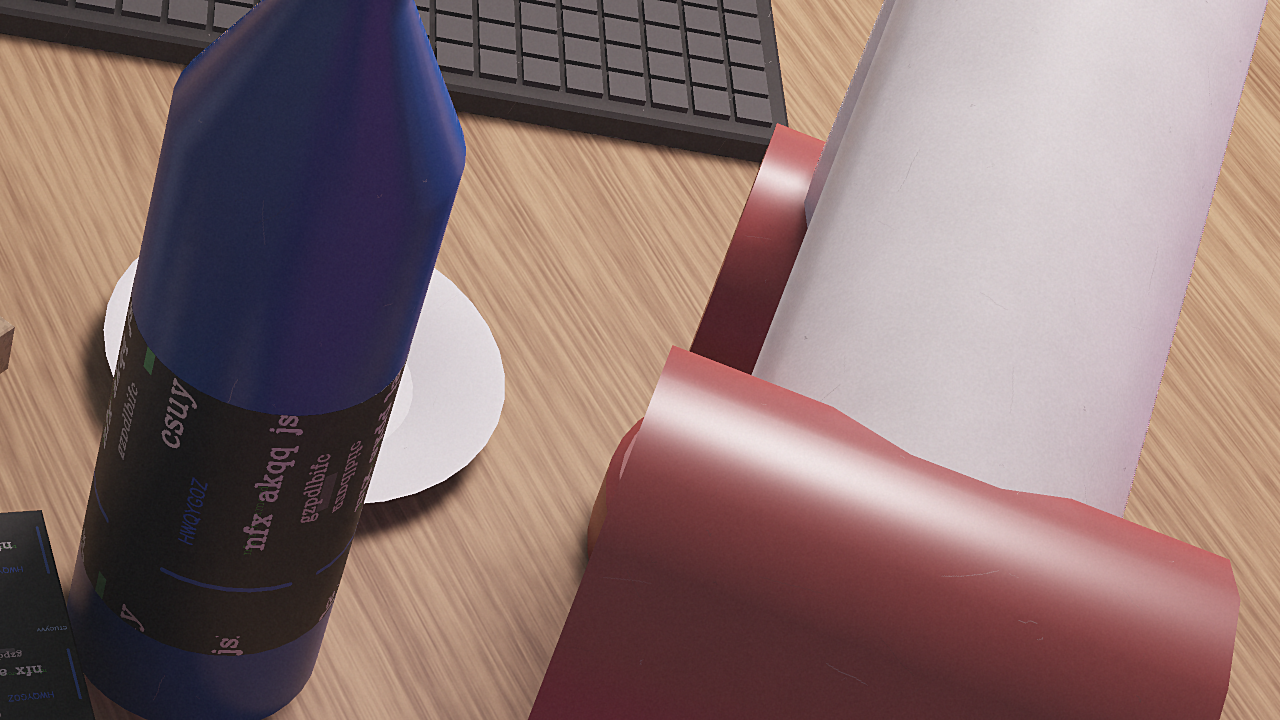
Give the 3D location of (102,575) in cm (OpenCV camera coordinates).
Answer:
(-17.6, 7.0, 97.1)

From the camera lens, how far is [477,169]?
48.96 inches

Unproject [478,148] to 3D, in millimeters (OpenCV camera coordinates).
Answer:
(-68, -89, 1253)

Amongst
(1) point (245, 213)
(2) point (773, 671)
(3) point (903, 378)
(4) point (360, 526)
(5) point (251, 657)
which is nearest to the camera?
(2) point (773, 671)

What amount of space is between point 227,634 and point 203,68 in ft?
0.671

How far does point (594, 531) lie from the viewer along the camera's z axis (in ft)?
3.587

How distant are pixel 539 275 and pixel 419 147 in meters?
0.357

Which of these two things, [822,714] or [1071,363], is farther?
[1071,363]

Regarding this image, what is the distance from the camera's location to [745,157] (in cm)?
129.2

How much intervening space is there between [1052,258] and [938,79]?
0.054 m

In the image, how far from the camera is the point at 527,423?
1145 millimetres

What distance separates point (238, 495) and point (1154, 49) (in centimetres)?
38.8

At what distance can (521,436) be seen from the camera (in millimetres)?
1139

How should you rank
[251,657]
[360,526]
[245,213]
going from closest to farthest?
[245,213]
[251,657]
[360,526]

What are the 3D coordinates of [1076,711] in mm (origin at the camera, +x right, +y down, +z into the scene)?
(77, 62, 523)

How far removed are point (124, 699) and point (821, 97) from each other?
490 mm

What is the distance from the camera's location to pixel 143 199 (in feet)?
3.860

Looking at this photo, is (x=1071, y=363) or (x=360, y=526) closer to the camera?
(x=1071, y=363)

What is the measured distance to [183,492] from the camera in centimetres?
92.3

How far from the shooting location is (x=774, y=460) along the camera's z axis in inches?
21.24

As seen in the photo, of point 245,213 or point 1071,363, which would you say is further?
point 245,213

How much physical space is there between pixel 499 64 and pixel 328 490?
0.379m

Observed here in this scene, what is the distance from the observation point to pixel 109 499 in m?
0.952
